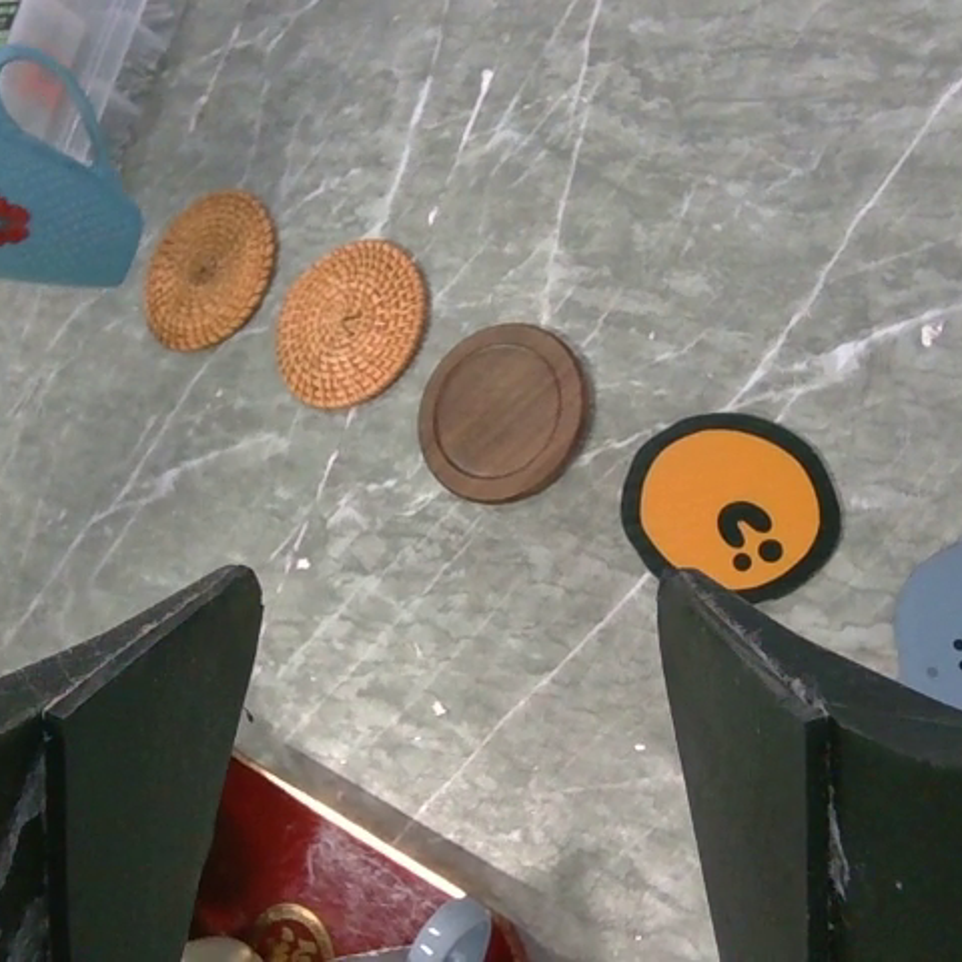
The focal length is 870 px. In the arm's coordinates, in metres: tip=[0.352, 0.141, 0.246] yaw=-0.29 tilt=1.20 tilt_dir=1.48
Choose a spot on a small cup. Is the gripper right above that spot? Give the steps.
Small cup: pixel (29, 215)
Where the gripper would land: (747, 669)
Error right in the picture ≈ -0.303 m
Error up in the picture ≈ 0.221 m
Picture right, in the arm's axes = (cos(yaw), sin(yaw)) = (cos(-0.29), sin(-0.29)) = (0.958, -0.286)
Picture up, in the arm's axes = (-sin(yaw), cos(yaw)) = (0.286, 0.958)
Move = error right * picture right + error up * picture up = -0.303 * (0.958, -0.286) + 0.221 * (0.286, 0.958) = (-0.227, 0.298) m
New position = tip + move = (0.352, 0.141) + (-0.227, 0.298) = (0.125, 0.439) m
Distance to move = sqrt((-0.227)^2 + 0.298^2) = 0.375 m
Lined up (within 0.02 m)? 0.375 >= 0.02, so no
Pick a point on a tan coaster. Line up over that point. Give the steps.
Tan coaster: pixel (353, 311)
Where the gripper would land: (747, 669)
Error right in the picture ≈ -0.193 m
Error up in the picture ≈ 0.197 m
Picture right, in the arm's axes = (cos(yaw), sin(yaw)) = (cos(-0.29), sin(-0.29)) = (0.958, -0.286)
Picture up, in the arm's axes = (-sin(yaw), cos(yaw)) = (0.286, 0.958)
Move = error right * picture right + error up * picture up = -0.193 * (0.958, -0.286) + 0.197 * (0.286, 0.958) = (-0.129, 0.244) m
New position = tip + move = (0.352, 0.141) + (-0.129, 0.244) = (0.223, 0.385) m
Distance to move = sqrt((-0.129)^2 + 0.244^2) = 0.276 m
Lined up before the move (within 0.02 m)? 0.276 >= 0.02, so no
